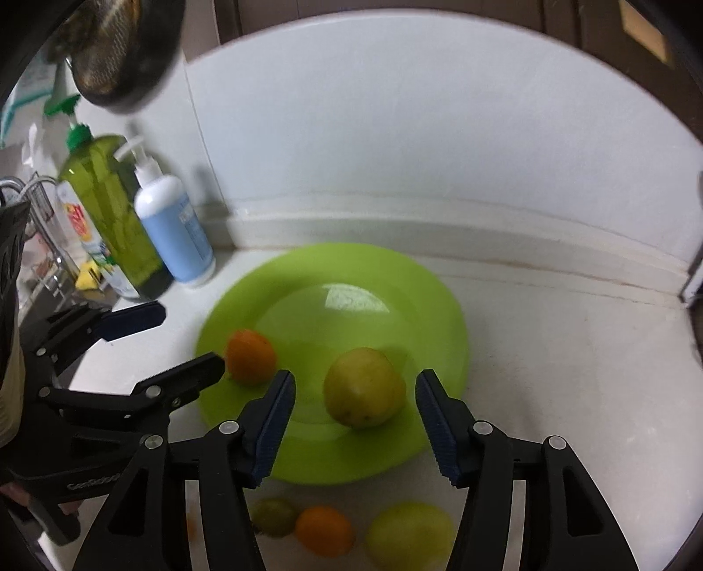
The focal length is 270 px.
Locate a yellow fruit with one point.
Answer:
(409, 534)

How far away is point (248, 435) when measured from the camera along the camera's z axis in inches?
2.81

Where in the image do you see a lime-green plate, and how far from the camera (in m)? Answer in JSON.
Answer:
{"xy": [409, 286], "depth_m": 0.235}

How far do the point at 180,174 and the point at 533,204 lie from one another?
414mm

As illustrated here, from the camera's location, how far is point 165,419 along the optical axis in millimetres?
83

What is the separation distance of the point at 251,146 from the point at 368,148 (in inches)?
4.83

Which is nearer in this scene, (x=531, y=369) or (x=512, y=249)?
(x=531, y=369)

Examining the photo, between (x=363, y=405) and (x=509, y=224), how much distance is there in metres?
0.227

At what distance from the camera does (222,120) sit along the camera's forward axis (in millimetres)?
211

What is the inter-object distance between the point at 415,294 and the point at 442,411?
15.5 cm

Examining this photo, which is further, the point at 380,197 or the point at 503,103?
the point at 380,197

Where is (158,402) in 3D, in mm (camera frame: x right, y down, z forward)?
(-80, 41, 83)

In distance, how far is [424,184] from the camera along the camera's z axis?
240 mm

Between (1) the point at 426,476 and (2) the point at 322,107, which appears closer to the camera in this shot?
(1) the point at 426,476

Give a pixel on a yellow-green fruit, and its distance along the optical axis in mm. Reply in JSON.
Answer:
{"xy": [364, 388], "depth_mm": 143}

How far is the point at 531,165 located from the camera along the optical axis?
7.59 inches

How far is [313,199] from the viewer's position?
275 mm

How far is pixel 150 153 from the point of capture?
0.786ft

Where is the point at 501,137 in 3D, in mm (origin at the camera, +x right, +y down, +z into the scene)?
(130, -147, 183)

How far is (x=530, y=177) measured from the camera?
20.2cm
